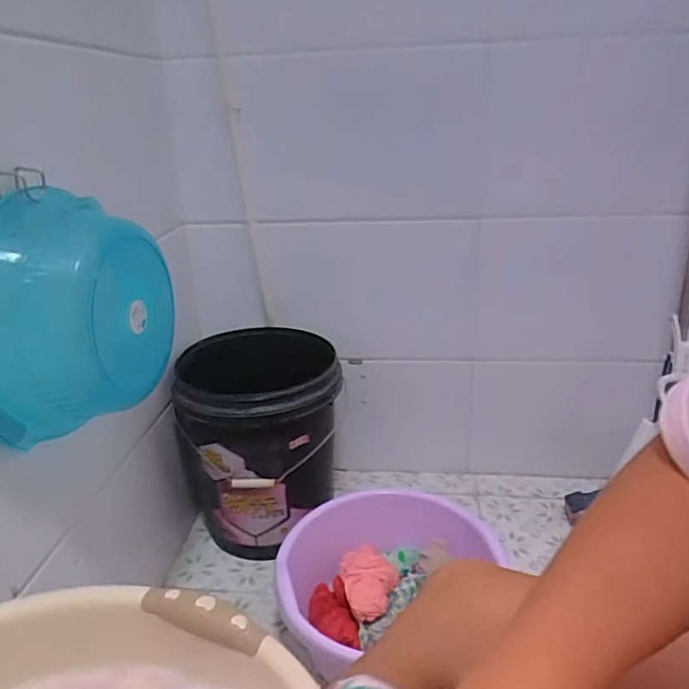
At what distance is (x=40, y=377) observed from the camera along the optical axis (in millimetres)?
594

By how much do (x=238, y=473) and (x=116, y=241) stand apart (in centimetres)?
51.6

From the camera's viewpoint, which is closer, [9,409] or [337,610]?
[9,409]

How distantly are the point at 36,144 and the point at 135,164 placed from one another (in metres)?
0.19

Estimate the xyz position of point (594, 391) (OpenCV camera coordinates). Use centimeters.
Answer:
(61.1, 11.5, 139.3)

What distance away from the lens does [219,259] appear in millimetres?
1281

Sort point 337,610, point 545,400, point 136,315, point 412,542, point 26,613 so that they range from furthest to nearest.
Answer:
point 545,400
point 412,542
point 337,610
point 136,315
point 26,613

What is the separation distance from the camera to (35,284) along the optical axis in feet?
1.95

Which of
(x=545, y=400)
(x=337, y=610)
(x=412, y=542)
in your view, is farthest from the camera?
(x=545, y=400)

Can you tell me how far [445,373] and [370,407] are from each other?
19.1 cm

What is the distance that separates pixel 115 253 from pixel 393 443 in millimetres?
903

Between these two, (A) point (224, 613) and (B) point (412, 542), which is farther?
(B) point (412, 542)

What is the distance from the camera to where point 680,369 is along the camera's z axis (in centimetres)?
103.0

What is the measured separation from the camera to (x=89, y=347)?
621 mm

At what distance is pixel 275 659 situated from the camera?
449 mm

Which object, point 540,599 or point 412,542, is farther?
point 412,542

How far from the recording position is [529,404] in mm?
1396

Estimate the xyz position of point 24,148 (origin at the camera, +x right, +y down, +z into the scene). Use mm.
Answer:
(-633, -388, 1122)

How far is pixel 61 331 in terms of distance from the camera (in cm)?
60.6

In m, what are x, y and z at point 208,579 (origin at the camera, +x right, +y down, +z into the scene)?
(-0.254, 0.438, 1.058)

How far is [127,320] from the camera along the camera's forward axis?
0.67 metres

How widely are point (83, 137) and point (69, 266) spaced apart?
657mm

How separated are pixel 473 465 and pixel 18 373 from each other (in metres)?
1.15
